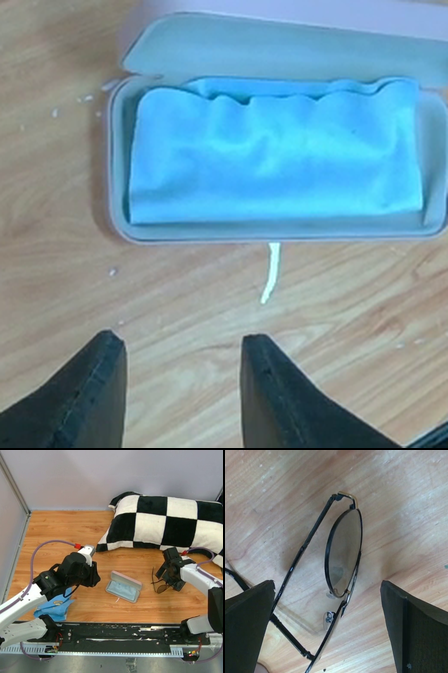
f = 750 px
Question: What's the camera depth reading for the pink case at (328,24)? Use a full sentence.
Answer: The camera sees the pink case at (328,24) at a depth of 9.9 in.

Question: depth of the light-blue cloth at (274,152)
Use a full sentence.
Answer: The light-blue cloth at (274,152) has a depth from the camera of 13.0 in.

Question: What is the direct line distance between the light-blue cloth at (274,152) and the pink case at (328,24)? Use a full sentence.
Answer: The actual distance between the light-blue cloth at (274,152) and the pink case at (328,24) is close to 3.4 in.

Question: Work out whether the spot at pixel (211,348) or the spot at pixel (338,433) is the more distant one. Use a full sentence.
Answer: Of the two, the spot at pixel (211,348) and the spot at pixel (338,433), the farther is the spot at pixel (211,348).

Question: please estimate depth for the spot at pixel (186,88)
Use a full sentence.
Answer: As far as I can tell, the spot at pixel (186,88) is 12.2 in from the camera.

